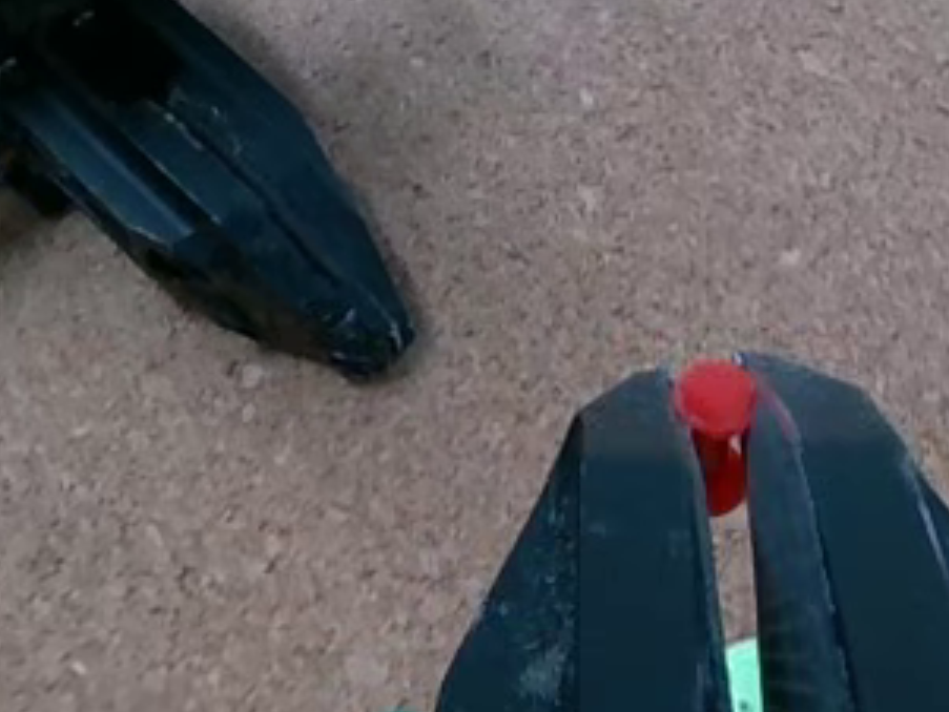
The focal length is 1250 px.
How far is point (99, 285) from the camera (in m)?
0.209
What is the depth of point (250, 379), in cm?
19.2
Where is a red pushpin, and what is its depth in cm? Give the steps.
Position in the image: (710, 404)
Opposite edges: (715, 360), (715, 515)
Apparent span = 515 − 360 = 155 px
Actual span ≈ 1.2 cm
Depth = focal length × actual span ÷ apparent span = 1250 × 1.2 ÷ 155 = 9.7 cm
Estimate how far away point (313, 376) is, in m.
0.191
